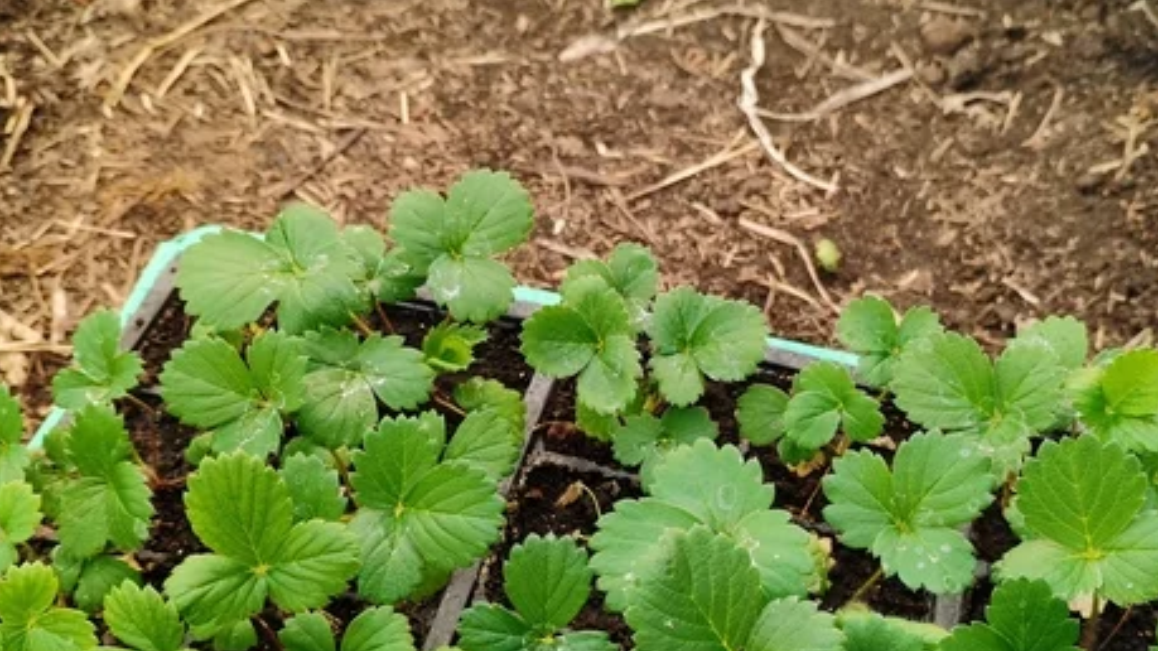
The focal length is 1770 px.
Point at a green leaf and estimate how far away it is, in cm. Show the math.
Pixel: (710, 508)
Endpoints: (599, 523), (813, 538)
Apparent span = sqrt((813 - 599)^2 + (538 - 523)^2) = 215 px
Actual span: about 5.9 cm
Distance = focal length * actual span / apparent span = 1770 * 5.9 / 215 = 48.6 cm
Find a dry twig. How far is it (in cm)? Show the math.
Pixel: (760, 124)
Endpoints: (753, 26), (823, 193)
Apparent span = sqrt((823 - 753)^2 + (193 - 26)^2) = 181 px
Actual span: about 8.1 cm
Distance = focal length * actual span / apparent span = 1770 * 8.1 / 181 = 79.2 cm
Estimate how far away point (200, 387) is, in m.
0.518
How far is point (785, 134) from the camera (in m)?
0.775
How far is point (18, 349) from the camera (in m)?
0.687
